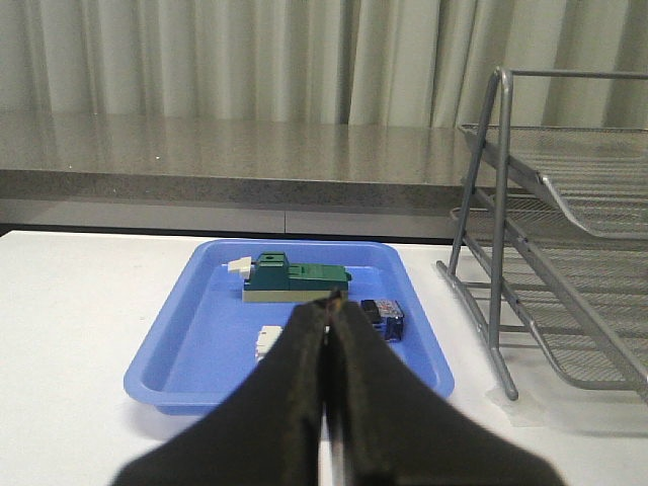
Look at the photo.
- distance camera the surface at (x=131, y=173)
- I'd say 73.8 centimeters.
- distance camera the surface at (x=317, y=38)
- I'd say 124.7 centimeters.
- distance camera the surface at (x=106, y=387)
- I'd say 42.9 centimeters.
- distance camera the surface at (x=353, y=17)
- I'd say 122.6 centimeters.
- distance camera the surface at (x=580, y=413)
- I'd say 41.2 centimeters.
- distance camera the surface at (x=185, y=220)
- I'd say 76.3 centimeters.
